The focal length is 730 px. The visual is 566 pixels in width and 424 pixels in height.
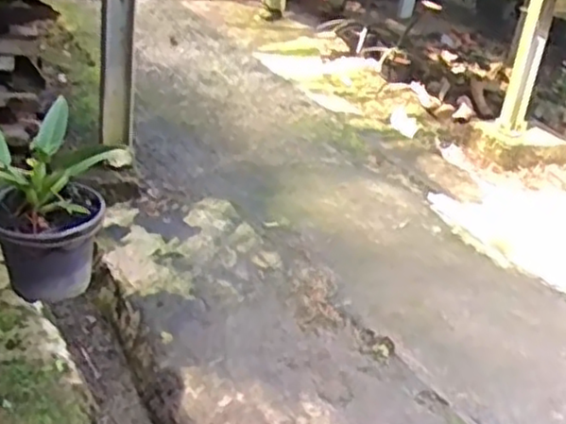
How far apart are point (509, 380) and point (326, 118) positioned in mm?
1378

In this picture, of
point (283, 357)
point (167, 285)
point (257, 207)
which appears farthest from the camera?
point (257, 207)

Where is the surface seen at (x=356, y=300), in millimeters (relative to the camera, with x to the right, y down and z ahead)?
(155, 187, 1538)

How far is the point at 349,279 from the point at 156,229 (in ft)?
1.528

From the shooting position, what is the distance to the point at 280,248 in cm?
170.0

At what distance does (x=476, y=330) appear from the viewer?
146.2cm

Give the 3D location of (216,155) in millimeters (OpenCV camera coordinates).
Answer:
(-196, -168, 2174)

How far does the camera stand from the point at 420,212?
6.641 ft

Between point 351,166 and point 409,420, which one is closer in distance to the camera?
point 409,420

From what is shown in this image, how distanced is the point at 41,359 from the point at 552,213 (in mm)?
1467

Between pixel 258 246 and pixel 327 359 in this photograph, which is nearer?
pixel 327 359

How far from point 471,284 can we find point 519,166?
910 mm

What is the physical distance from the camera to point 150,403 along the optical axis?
4.278 feet

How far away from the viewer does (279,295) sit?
1545 mm

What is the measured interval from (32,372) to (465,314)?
847 mm

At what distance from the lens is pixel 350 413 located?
124.8 cm

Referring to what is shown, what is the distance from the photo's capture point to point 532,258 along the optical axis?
182.5 cm

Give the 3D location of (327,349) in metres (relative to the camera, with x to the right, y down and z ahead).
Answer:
(0.085, 0.265, 1.399)

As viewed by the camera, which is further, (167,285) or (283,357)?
(167,285)

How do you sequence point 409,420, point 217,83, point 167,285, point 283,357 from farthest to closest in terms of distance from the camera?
point 217,83 > point 167,285 > point 283,357 > point 409,420

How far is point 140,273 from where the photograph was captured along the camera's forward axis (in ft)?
5.110

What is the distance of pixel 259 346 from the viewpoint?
139.2 centimetres

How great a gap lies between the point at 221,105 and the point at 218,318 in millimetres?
1246
